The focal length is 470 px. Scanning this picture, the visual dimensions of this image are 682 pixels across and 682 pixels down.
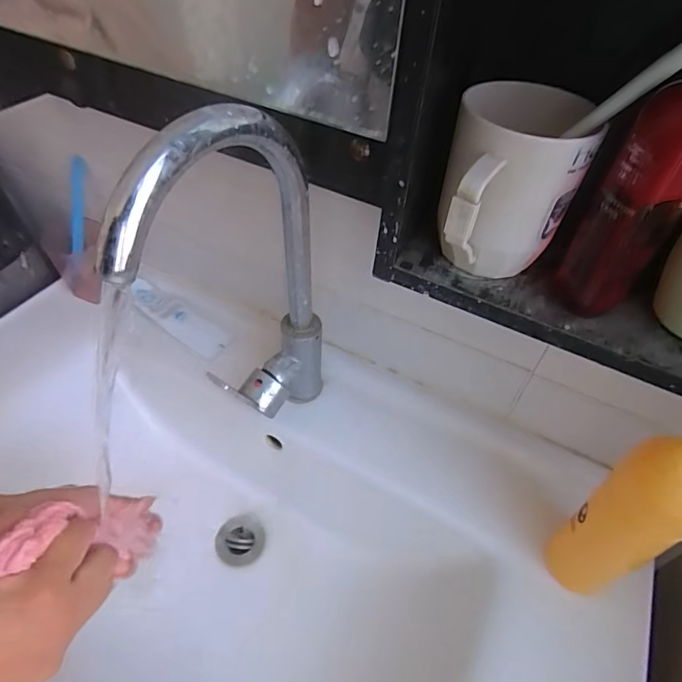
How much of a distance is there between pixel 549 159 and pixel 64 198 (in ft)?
2.195

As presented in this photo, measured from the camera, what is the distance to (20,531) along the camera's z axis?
0.293m

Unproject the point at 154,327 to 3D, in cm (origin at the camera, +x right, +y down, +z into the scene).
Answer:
(-24.0, -1.8, 60.8)

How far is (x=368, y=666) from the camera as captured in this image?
45.7cm

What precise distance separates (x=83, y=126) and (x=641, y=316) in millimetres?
642

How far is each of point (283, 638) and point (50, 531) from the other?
0.294 metres

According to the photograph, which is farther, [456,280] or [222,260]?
[222,260]

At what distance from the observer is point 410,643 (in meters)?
0.462

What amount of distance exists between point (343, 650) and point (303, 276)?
1.234 feet

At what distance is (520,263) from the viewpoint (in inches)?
12.46

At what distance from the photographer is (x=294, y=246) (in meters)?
0.410

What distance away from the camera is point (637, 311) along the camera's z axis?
315 mm

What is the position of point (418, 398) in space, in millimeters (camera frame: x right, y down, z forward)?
(92, 68, 558)

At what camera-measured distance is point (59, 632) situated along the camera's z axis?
11.67 inches

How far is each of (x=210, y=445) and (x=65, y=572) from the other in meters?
0.316

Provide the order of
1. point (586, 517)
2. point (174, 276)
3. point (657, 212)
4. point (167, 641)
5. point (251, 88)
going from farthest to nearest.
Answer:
point (174, 276) > point (167, 641) > point (586, 517) > point (251, 88) > point (657, 212)

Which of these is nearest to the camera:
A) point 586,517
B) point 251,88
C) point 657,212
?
point 657,212

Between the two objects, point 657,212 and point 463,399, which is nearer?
point 657,212

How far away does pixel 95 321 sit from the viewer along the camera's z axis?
2.101ft

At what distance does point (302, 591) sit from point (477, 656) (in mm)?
198

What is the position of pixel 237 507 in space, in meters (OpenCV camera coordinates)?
(-0.132, 0.212, 0.602)

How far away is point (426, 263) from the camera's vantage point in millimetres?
338

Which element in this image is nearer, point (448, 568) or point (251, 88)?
point (251, 88)
